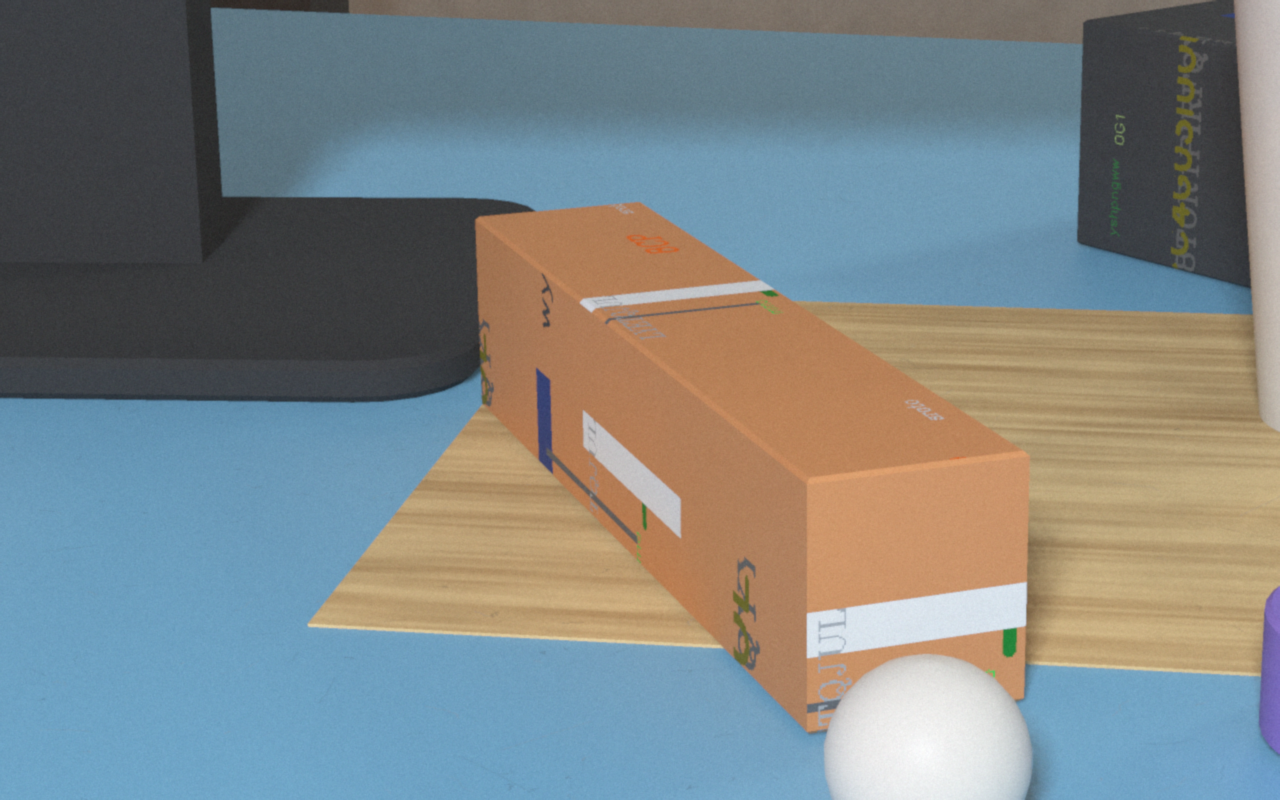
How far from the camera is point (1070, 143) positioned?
2.967 ft

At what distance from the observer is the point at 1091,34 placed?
0.754 meters

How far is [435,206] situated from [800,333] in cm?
27.9

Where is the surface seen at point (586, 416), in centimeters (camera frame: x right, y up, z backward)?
(-1.1, -0.3, -56.0)

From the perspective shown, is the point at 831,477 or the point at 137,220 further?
the point at 137,220

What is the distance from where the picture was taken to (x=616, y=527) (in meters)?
0.548

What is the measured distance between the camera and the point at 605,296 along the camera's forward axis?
55.7 cm

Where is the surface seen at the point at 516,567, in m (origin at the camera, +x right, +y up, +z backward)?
(-0.024, -0.032, -0.538)

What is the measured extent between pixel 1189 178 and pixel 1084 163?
0.039m

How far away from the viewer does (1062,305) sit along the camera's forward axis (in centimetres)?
71.5

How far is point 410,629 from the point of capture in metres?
0.508

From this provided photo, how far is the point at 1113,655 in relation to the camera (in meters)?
0.490

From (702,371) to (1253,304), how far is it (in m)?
0.164

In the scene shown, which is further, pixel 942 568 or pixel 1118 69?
pixel 1118 69

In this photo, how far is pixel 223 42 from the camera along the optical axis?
1117 mm

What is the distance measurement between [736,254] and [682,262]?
19.1 cm

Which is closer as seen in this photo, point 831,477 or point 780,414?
point 831,477

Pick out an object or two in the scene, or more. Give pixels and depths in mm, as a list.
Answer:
- box [753,455]: 469 mm
